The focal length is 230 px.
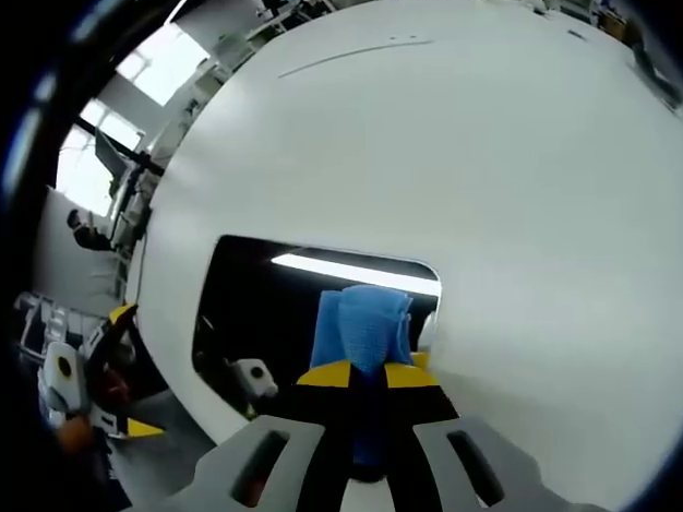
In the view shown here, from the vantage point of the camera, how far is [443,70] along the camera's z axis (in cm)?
18.1

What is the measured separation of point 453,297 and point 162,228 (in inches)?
20.16

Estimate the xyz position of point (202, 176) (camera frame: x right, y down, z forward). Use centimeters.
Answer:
(-24.4, -13.8, 33.1)

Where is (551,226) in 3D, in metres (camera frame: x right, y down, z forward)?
(0.137, -0.020, 0.103)

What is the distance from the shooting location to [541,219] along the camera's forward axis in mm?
108

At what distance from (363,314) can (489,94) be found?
23.3 cm

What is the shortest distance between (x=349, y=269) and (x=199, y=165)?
0.40 m

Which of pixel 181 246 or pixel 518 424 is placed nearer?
pixel 518 424

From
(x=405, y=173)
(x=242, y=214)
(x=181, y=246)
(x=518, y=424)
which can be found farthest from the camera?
(x=181, y=246)

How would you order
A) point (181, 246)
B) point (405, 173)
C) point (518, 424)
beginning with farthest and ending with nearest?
point (181, 246)
point (405, 173)
point (518, 424)

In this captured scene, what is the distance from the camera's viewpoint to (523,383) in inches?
3.44

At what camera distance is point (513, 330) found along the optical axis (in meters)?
0.10

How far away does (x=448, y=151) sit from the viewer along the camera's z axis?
0.494ft

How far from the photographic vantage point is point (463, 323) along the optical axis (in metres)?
0.12

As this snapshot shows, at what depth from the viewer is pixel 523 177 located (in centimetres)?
12.0

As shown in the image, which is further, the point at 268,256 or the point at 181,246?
the point at 181,246

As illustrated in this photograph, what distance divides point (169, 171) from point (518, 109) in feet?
2.47

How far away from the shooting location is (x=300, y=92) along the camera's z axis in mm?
279

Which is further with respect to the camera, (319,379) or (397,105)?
(397,105)

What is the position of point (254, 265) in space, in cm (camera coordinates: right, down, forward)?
(-7.7, 0.8, 19.3)

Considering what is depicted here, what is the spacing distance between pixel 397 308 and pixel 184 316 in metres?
0.27

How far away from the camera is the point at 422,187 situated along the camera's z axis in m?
0.15

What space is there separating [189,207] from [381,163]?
32.0 centimetres
